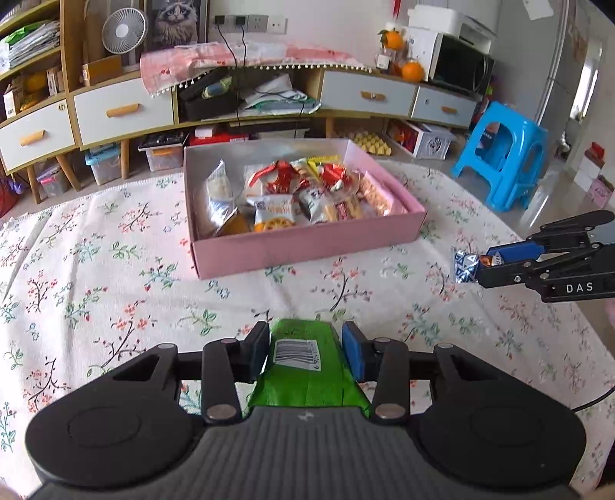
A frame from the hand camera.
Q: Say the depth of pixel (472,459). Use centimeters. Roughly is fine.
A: 4 centimeters.
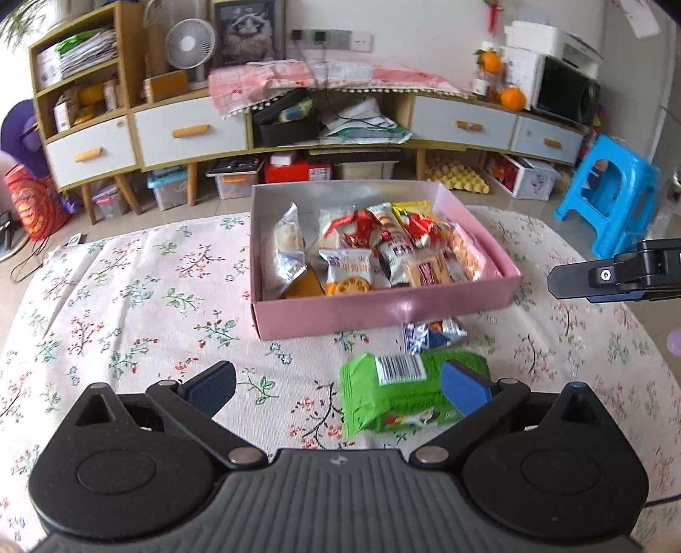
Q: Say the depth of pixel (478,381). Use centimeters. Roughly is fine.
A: 10 centimeters.
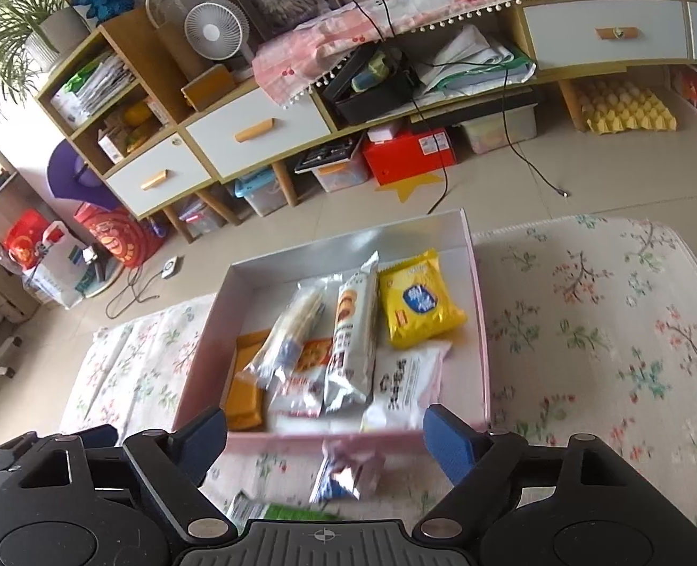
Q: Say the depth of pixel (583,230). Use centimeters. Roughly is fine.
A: 32 centimeters.
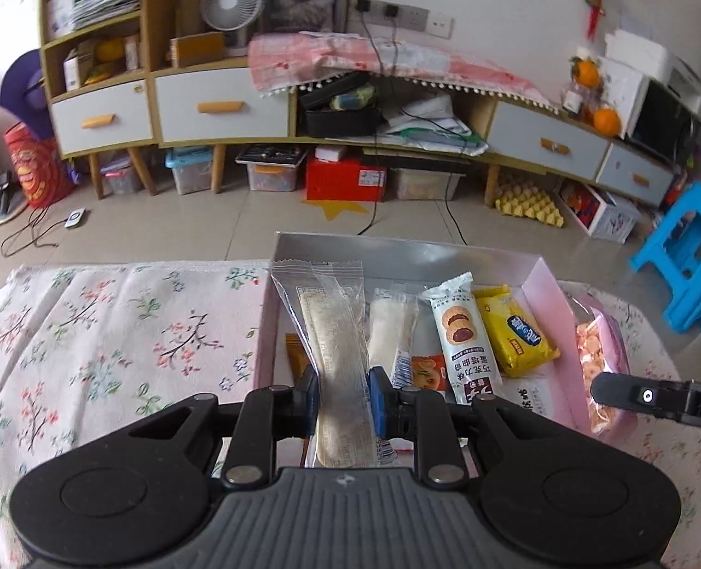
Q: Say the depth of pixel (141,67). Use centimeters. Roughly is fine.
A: 72 centimeters.
